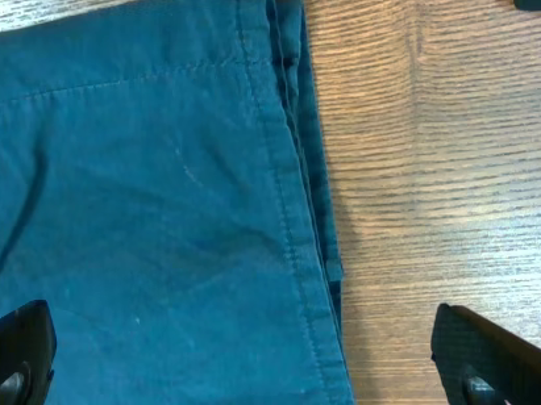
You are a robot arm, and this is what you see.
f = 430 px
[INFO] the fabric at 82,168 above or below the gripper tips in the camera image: above
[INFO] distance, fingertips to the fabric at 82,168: 12 cm
